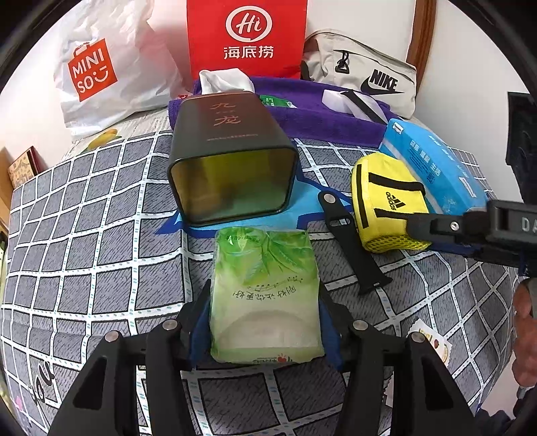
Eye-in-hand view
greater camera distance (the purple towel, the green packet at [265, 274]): purple towel
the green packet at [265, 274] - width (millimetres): 53
